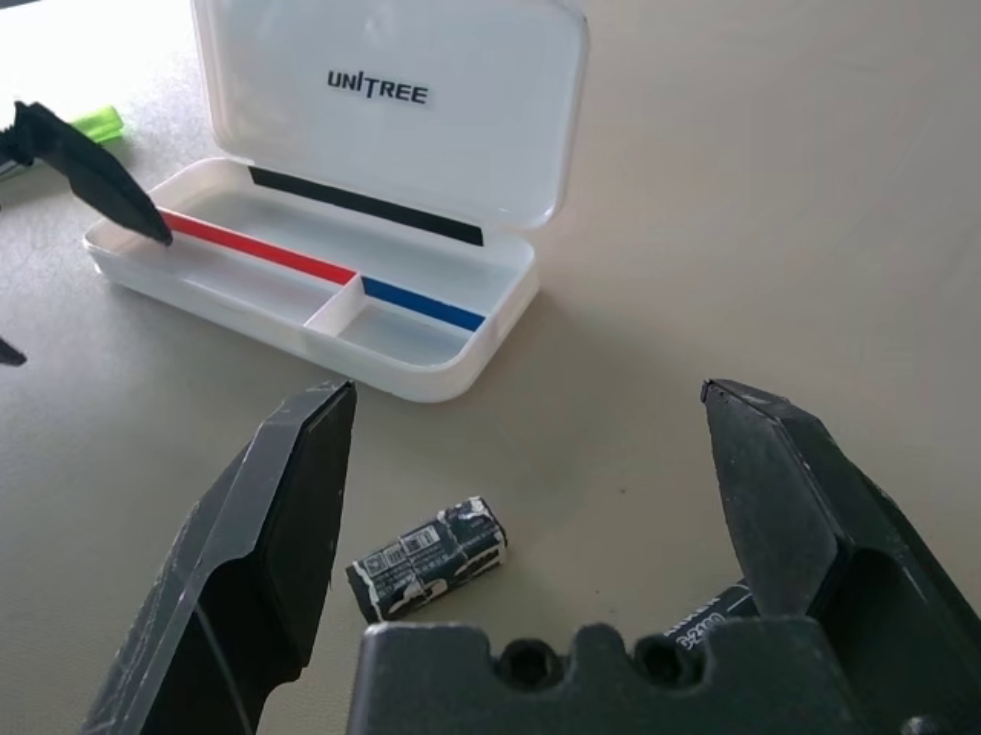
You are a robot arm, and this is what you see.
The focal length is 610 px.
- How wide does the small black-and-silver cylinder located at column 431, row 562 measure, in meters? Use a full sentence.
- The span of the small black-and-silver cylinder located at column 431, row 562 from edge to edge is 0.019 meters.
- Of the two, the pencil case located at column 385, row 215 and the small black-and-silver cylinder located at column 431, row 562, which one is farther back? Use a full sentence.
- Between the pencil case located at column 385, row 215 and the small black-and-silver cylinder located at column 431, row 562, the one lying at greater depth is the pencil case.
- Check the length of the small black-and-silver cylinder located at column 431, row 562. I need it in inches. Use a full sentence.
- The estimated length of the small black-and-silver cylinder located at column 431, row 562 is 1.7 inches.
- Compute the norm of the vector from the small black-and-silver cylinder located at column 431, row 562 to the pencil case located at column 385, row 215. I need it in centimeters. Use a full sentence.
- Measured in 3D, the distance from the small black-and-silver cylinder located at column 431, row 562 to the pencil case located at column 385, row 215 is 18.0 centimeters.
